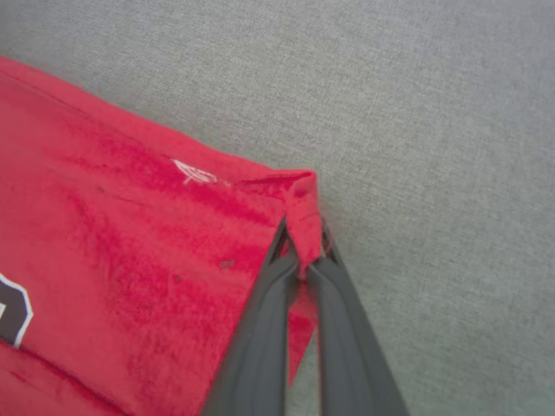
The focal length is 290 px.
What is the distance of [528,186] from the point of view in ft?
0.493

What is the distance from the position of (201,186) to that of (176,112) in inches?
2.02

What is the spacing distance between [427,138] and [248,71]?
119mm

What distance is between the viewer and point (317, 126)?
166 mm

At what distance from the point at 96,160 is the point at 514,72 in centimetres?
27.1

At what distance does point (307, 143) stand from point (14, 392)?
0.207 metres

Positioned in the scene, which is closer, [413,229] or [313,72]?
[413,229]

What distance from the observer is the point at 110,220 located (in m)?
0.166

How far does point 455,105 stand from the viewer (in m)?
0.165

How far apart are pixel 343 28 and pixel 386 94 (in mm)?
59

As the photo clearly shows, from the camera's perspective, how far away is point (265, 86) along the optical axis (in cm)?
17.6

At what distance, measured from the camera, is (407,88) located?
17.0 cm

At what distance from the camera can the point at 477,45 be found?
17.7cm

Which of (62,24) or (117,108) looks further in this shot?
(62,24)

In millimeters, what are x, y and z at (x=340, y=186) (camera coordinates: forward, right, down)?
(157, 36, -12)

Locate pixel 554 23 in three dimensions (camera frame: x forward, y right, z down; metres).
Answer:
(0.184, 0.207, -0.139)

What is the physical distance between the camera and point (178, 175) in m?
0.166

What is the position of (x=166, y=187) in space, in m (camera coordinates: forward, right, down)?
(0.166, -0.063, -0.012)

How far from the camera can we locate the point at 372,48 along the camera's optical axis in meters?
0.180

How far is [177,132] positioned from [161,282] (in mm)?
86

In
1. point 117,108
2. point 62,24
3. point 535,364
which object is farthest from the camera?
point 62,24

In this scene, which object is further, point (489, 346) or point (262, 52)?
point (262, 52)

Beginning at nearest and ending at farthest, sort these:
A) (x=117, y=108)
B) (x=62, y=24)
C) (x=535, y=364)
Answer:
(x=535, y=364) < (x=117, y=108) < (x=62, y=24)
